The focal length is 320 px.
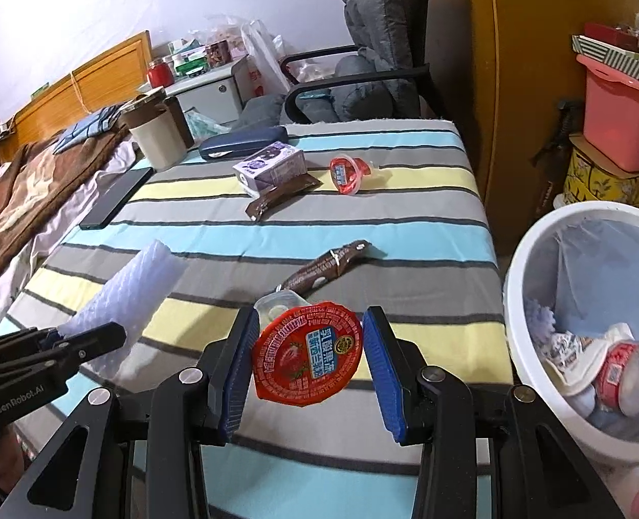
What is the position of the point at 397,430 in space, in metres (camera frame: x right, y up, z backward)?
(0.020, -0.043, -0.068)

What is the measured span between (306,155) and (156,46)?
4.045 ft

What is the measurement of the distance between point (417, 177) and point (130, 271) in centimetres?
29.3

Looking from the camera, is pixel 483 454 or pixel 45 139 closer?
pixel 483 454

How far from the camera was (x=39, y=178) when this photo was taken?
0.831 meters

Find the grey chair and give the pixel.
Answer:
(375, 11)

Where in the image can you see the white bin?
(611, 328)

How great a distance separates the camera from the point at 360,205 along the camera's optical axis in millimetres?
308

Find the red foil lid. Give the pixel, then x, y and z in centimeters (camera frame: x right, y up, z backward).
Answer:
(307, 354), at (-0.4, -3.5, -11.1)

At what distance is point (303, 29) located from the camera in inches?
40.15

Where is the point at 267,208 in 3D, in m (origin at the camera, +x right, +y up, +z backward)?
(-0.054, 0.053, -0.323)

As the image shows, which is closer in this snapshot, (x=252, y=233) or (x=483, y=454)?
(x=483, y=454)

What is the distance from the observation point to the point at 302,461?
152mm

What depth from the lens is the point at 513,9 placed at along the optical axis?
0.368 metres

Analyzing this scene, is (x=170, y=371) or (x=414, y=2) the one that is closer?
(x=170, y=371)

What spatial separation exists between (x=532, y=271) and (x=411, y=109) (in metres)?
0.452

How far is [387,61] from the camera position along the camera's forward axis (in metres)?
0.508

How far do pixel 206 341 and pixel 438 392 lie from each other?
0.637 feet

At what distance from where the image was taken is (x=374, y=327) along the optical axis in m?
0.105

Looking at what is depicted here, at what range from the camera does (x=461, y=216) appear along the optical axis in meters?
0.267
